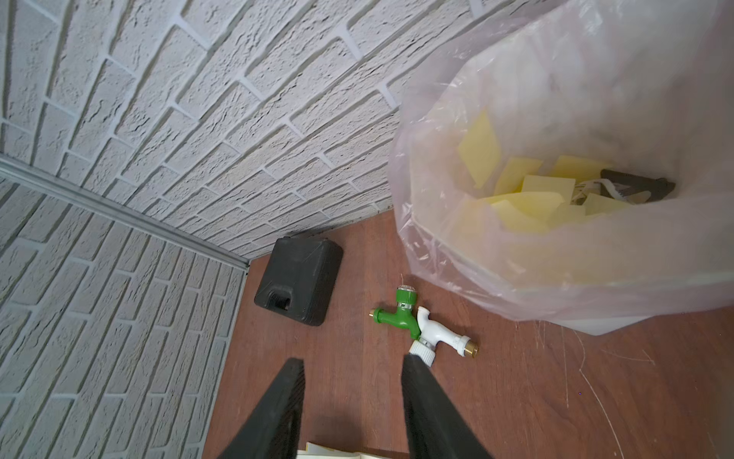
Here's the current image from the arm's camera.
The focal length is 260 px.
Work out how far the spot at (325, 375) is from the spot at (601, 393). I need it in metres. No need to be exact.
0.46 metres.
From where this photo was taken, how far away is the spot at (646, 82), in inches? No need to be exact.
8 inches.
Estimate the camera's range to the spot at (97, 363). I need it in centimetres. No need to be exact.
63 centimetres.
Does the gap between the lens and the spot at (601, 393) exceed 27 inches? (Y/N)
N.
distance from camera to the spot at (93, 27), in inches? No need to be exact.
14 inches.
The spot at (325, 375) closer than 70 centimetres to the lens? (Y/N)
Y.
